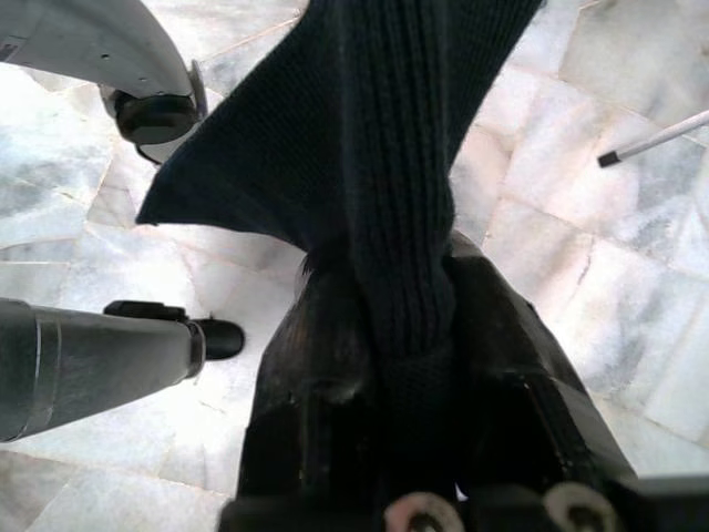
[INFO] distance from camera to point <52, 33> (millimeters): 288
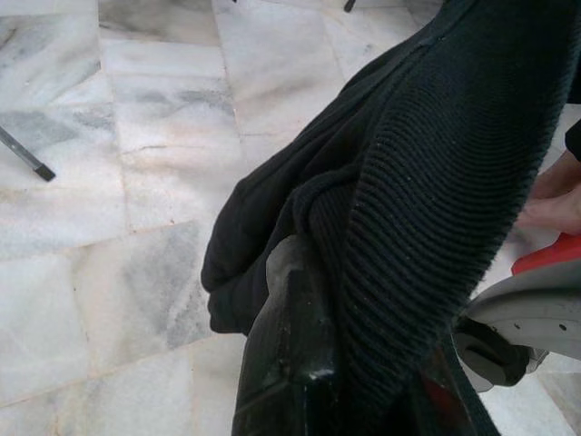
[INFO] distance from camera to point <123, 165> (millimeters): 824
